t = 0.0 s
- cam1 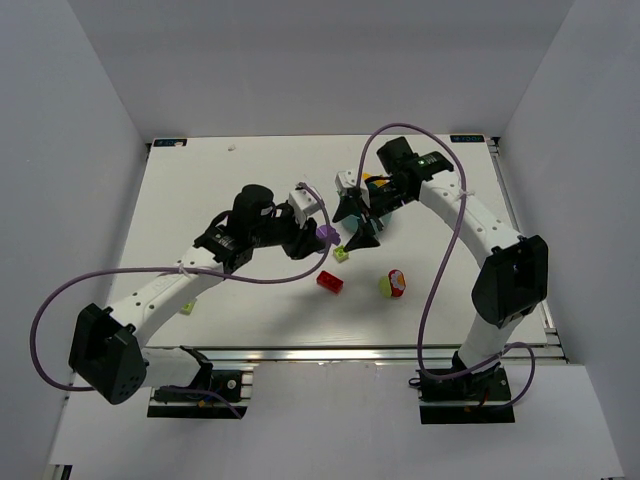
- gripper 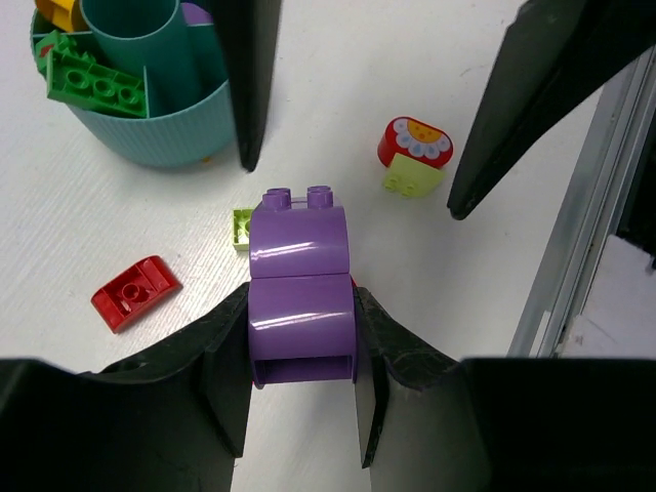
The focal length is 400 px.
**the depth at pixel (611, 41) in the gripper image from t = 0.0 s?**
9.5 cm.

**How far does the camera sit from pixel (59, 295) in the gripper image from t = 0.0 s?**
32.5 cm.

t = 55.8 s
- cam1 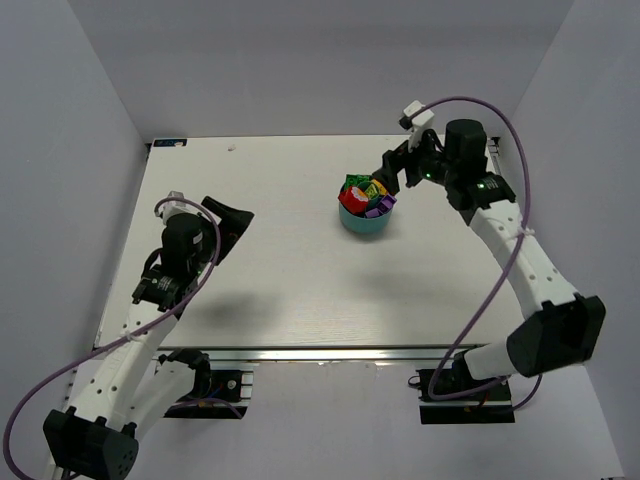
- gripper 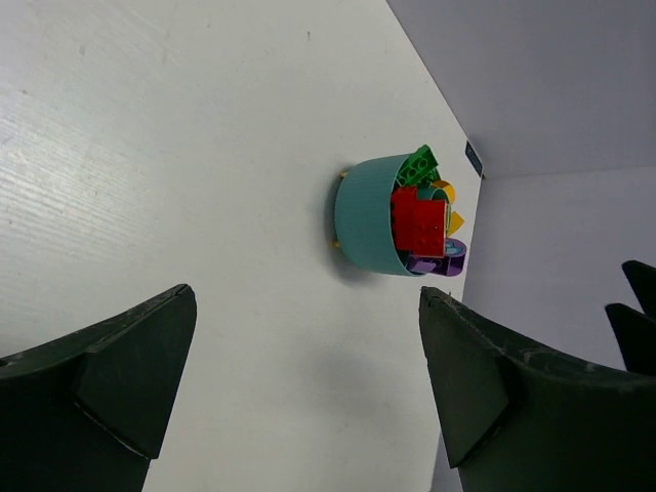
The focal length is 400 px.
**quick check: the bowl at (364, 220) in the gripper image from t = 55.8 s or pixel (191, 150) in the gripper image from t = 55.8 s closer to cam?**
Pixel (191, 150) in the gripper image from t = 55.8 s.

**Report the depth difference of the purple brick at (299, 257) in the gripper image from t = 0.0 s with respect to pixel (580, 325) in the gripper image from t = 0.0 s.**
-22.9 cm.

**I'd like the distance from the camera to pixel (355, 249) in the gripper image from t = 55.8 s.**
47.7 cm.

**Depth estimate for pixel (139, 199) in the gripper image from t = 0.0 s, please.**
35.0 cm.

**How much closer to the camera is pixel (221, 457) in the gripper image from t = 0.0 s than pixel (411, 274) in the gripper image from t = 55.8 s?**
38.0 cm.

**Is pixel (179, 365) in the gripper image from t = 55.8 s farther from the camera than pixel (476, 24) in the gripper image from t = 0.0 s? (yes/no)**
No.

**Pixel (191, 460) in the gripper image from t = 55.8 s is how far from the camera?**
36.3 cm.

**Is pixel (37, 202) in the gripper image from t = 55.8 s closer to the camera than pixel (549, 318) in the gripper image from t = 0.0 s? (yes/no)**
Yes.

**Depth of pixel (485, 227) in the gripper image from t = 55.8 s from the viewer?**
93.6 cm.

